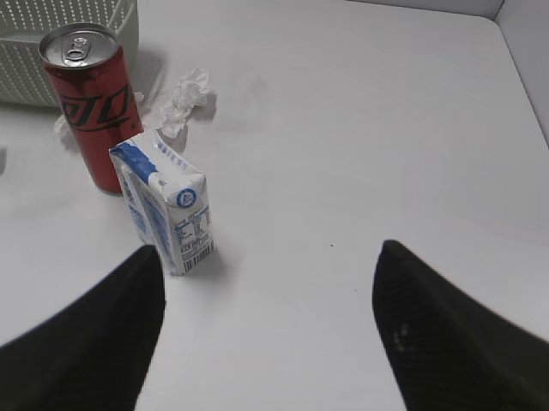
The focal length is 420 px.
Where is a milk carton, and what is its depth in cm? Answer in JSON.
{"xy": [165, 190], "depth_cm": 26.4}
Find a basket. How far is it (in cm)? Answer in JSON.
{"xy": [26, 19], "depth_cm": 53.1}
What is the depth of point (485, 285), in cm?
35.6
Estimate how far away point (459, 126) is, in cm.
47.7
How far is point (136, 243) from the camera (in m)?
0.36
